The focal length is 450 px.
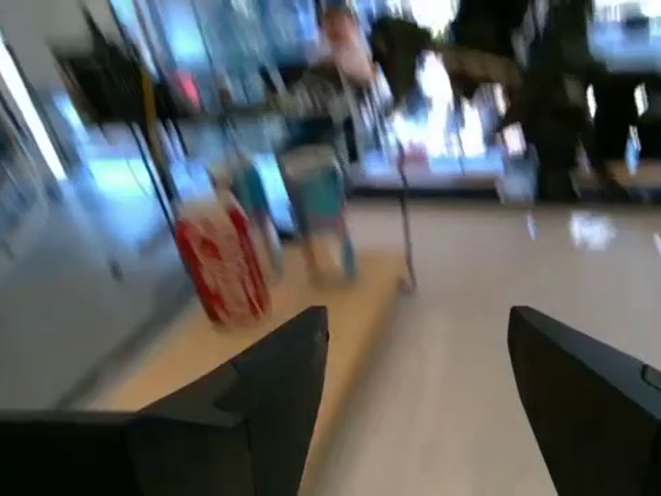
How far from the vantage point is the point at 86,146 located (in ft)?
10.618

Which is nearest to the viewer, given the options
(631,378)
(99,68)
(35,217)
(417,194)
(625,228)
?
(631,378)

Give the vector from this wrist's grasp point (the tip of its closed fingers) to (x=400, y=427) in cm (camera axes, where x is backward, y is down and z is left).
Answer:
(-24.8, 12.6, -3.8)

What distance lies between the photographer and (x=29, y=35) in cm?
297.1

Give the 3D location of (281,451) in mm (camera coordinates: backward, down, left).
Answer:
(-74, 34, 8)

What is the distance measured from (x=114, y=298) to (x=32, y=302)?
45.8 cm

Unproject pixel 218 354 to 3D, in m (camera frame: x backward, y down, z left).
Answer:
(-0.404, 0.095, 0.099)

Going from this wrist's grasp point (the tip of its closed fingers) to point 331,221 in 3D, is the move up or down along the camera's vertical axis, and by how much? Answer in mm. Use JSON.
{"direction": "up", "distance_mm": 46}

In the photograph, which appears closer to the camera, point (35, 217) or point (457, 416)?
point (457, 416)

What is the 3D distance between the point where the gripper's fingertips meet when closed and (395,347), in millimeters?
343

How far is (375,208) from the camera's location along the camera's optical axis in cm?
72.9

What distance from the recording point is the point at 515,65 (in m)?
0.323

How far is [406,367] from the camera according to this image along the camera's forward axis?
1.355 ft

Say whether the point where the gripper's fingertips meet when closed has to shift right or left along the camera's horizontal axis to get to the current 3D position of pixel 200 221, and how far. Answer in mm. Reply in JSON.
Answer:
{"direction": "left", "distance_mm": 126}

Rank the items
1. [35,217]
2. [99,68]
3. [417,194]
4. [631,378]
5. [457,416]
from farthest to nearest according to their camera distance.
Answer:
[35,217] → [99,68] → [417,194] → [457,416] → [631,378]

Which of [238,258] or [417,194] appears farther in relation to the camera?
[417,194]

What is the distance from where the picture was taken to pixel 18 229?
9.745 ft

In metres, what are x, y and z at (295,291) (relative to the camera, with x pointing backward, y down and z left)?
(-0.473, 0.046, 0.036)

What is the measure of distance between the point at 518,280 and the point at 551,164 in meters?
0.237

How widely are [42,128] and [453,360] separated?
343.2 centimetres

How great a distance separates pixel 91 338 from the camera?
2.033 m

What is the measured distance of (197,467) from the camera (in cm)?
4.8

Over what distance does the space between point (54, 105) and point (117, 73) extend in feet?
4.325

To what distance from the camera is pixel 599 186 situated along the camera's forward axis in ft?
2.037

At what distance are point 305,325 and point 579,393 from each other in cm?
5.3

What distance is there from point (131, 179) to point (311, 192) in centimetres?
333.8

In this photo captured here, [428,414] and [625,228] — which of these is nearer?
[428,414]
